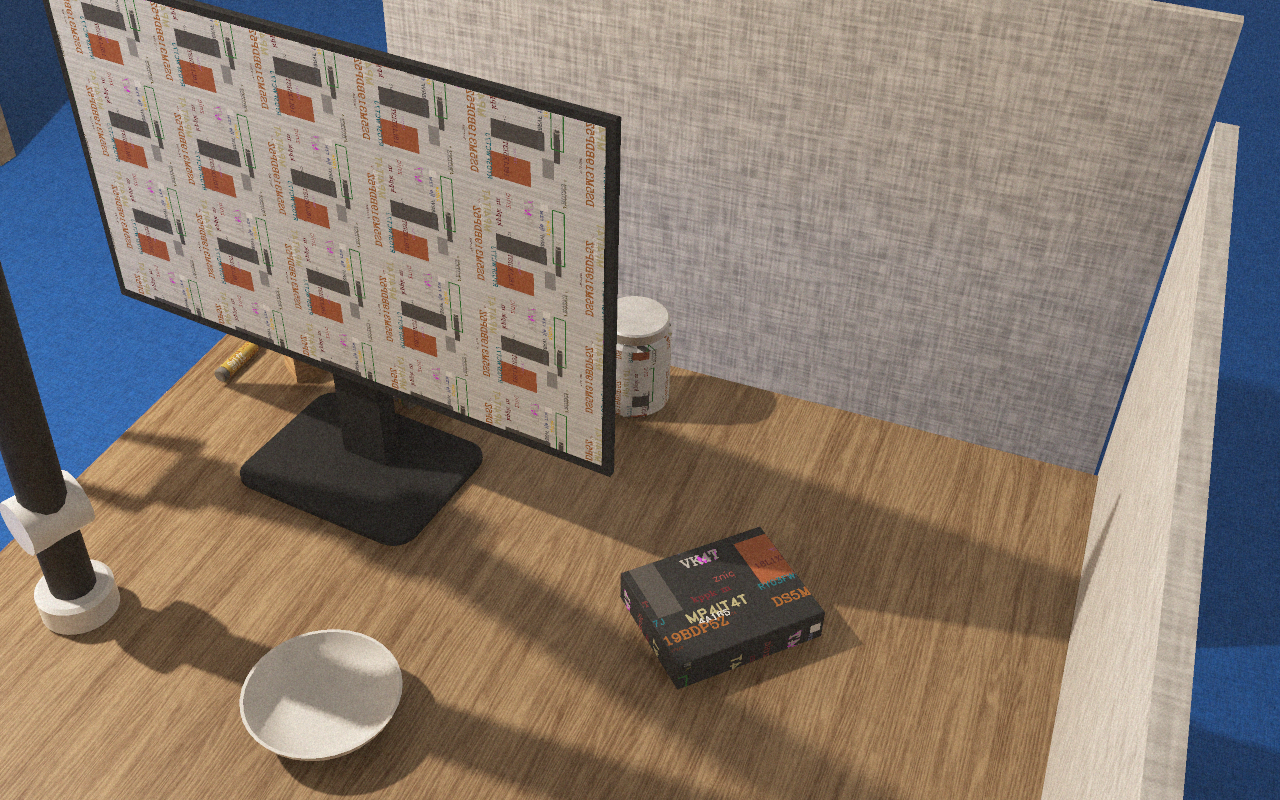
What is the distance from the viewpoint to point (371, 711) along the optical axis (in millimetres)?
1209

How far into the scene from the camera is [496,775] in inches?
45.96

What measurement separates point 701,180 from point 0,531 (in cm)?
131.9

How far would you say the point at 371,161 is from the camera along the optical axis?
118.1 centimetres

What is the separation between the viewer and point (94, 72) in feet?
4.217

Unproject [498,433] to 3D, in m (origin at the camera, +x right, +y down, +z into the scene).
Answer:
(-0.138, 0.033, 1.314)

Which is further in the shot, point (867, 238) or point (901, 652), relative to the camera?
point (867, 238)

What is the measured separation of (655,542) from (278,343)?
0.440m

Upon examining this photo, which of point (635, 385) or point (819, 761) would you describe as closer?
point (819, 761)

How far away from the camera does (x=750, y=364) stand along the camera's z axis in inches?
76.86

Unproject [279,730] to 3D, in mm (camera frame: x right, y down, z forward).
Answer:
(-317, 291, 1189)

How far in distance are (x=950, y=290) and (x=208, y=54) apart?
0.978 metres

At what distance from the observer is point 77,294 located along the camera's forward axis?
2740 mm

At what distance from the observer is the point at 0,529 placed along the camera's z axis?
2.232 metres

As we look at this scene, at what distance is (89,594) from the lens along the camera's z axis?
1.266 m

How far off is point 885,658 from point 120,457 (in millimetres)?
836
